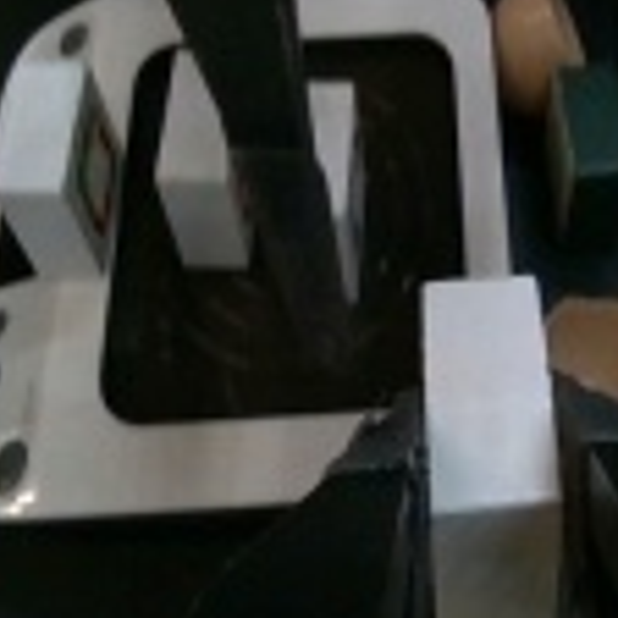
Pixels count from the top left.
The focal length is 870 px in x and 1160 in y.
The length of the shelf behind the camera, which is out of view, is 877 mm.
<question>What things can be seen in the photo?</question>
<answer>White blocks, a pale frame with a dark center, a dark green block, tan objects, black gripper parts</answer>
<question>Length of the straight line joining the white block near (488, 449) and the point at (317, 422) (inches)? Round it. Tell me briefly.</question>
<answer>Looks like 6 inches.</answer>
<question>Does the point at (306, 582) appear closer to the camera than the point at (526, 206) in this picture?</question>
<answer>Yes</answer>
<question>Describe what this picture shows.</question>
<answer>A blurry close-up from a gripper camera shows white blocks on and around a pale, rounded frame with a dark center, with black gripper parts in the foreground.</answer>
<question>How far is the point at (41, 129) from where the picture was taken (inches)? Round it. Tell me briefly.</question>
<answer>About 11 inches from the camera.</answer>
<question>Which of the white block near (488, 449) and the point at (118, 311) is the camera farther from? Answer in a sentence.</question>
<answer>I'd go with the point at (118, 311).</answer>
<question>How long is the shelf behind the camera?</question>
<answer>877 mm</answer>
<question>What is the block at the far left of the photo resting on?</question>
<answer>The pale frame's left side</answer>
